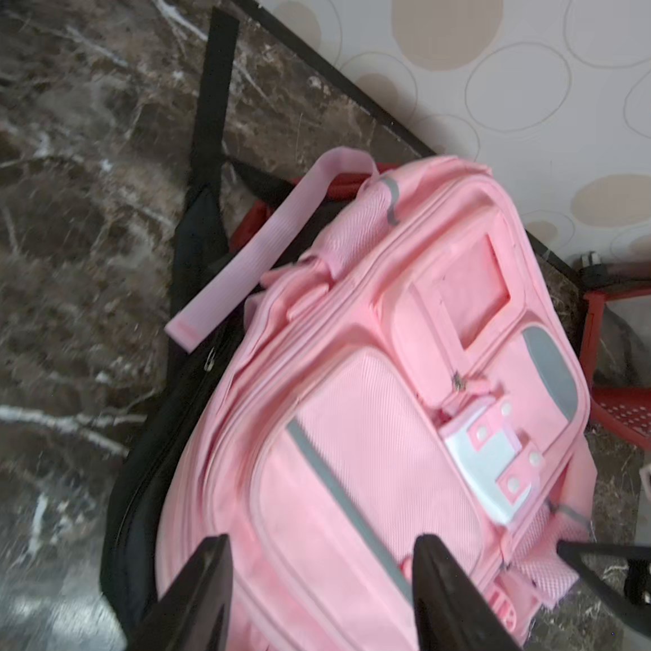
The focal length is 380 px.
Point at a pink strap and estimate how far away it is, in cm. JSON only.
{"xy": [235, 280], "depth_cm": 28.8}
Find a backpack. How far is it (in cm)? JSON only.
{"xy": [393, 419], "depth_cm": 28.4}
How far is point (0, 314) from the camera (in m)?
0.28
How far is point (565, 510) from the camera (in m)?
0.37
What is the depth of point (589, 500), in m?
0.38
